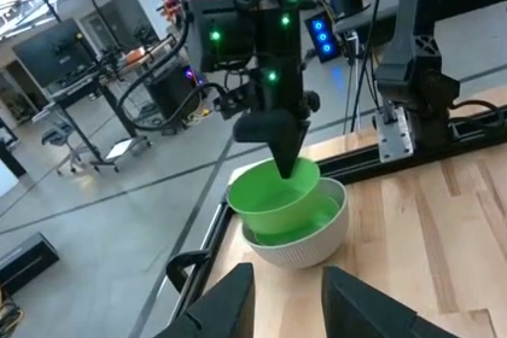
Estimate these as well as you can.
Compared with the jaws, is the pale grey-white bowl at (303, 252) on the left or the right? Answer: Right
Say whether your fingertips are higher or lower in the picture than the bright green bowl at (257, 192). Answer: Lower
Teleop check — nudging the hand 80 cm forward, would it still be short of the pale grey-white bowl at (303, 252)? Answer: No
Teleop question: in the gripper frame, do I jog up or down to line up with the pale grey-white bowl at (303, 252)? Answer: Down
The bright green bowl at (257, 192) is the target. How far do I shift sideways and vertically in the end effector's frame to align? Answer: Left: 0.004 m, down: 0.103 m
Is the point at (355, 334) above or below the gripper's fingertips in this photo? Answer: Below
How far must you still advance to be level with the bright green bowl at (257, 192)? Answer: 0.421 m
